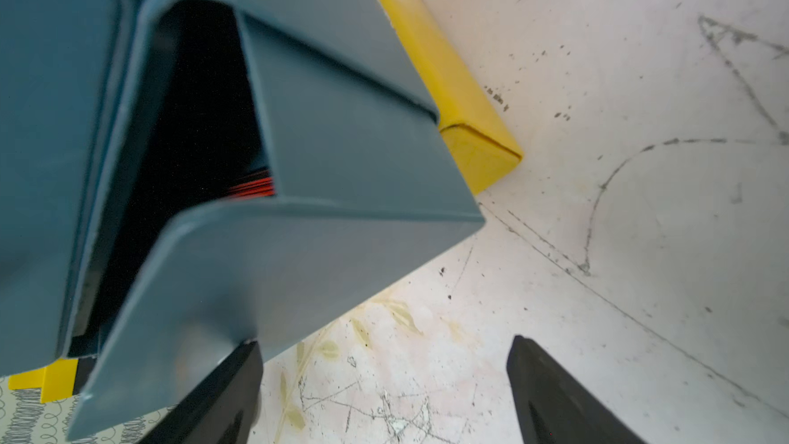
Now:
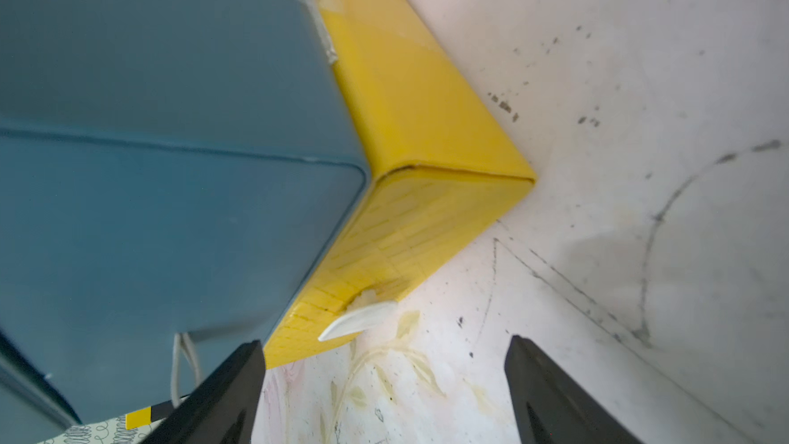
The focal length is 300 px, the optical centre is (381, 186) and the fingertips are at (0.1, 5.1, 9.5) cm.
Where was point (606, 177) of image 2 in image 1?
[571, 157]
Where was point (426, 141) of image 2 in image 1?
[467, 108]
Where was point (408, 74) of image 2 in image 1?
[439, 58]
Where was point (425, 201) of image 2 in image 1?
[459, 156]
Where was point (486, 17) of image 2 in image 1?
[488, 24]
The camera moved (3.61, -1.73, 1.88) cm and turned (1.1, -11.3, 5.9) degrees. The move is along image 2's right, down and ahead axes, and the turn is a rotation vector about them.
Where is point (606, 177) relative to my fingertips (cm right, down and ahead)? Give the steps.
Same point in image 1: (571, 157)
Lens distortion: small
Without the rotation = (571, 157) rotated by (-1.1, 11.3, -5.9) degrees = (662, 133)
Disparity in x = 662 − 606 = 56 px
Pixels from centre = 662 − 381 = 281 px
Depth = (focal length × move right − pixels from centre × move ahead) ÷ disparity = (300 × 3.61 − 281 × 1.88) ÷ 56 = (1083 − 528.28) ÷ 56 = 554.72 ÷ 56 = 9.9 cm
Right of the camera = (x − centre x) × depth ÷ focal length = (606 − 381) × 9.9 ÷ 300 = 7.4 cm
Down from the camera = (y − centre y) × depth ÷ focal length = (177 − 186) × 9.9 ÷ 300 = -0.3 cm
Offset = (right, down, depth) − fingertips = (7.4, -0.3, 9.9) − (0.1, 5.1, 9.5) = (7.3, -5.4, 0.4) cm
Between the fingers? no
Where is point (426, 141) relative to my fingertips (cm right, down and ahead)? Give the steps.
Same point in image 1: (467, 108)
Lens distortion: small
Without the rotation = (467, 108) rotated by (-1.1, 11.3, -5.9) degrees = (526, 96)
Disparity in x = 526 − 426 = 100 px
Pixels from centre = 526 − 381 = 145 px
Depth = (focal length × move right − pixels from centre × move ahead) ÷ disparity = (300 × 3.61 − 145 × 1.88) ÷ 100 = (1083 − 272.6) ÷ 100 = 810.4 ÷ 100 = 8.1 cm
Right of the camera = (x − centre x) × depth ÷ focal length = (426 − 381) × 8.1 ÷ 300 = 1.2 cm
Down from the camera = (y − centre y) × depth ÷ focal length = (141 − 186) × 8.1 ÷ 300 = -1.2 cm
Offset = (right, down, depth) − fingertips = (1.2, -1.2, 8.1) − (0.1, 5.1, 9.5) = (1.1, -6.3, -1.4) cm
Between the fingers? no
